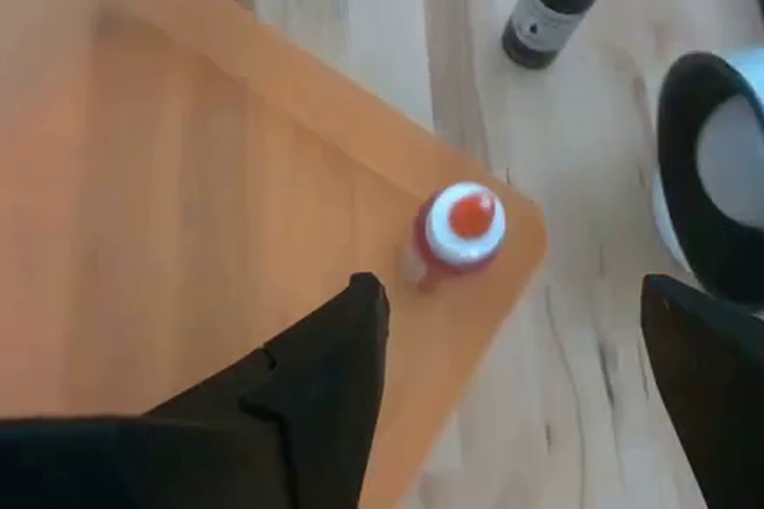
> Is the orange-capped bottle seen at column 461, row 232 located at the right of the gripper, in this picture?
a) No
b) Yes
a)
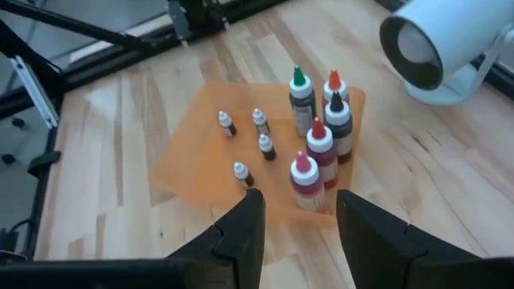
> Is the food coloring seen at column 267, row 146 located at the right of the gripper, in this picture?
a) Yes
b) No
b)
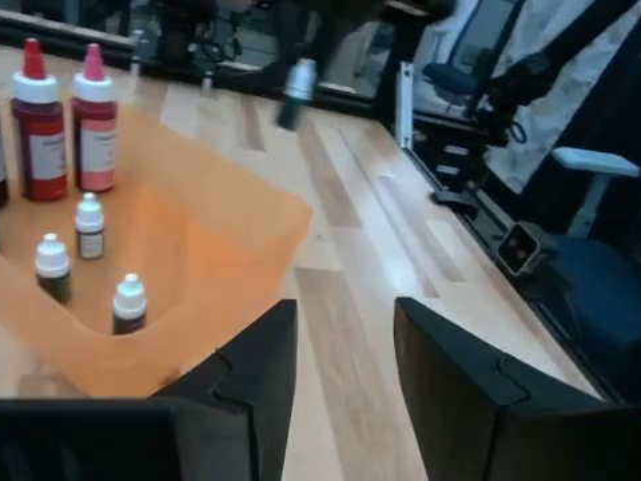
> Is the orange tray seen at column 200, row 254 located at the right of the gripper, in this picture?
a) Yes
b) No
b)
